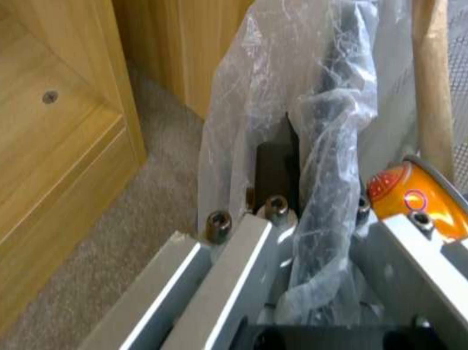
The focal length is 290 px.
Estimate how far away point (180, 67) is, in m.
0.41
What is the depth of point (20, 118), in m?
0.31
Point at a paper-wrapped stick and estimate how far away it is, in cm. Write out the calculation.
Position in the image: (432, 73)
Endpoints: (413, 53), (447, 52)
Size in the image = √((447 − 413)² + (53 − 52)²) = 34 px
True size ≈ 1.7 cm
Distance = focal length × true size ÷ size in the image = 290 × 1.7 ÷ 34 = 14.5 cm
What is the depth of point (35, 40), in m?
0.37
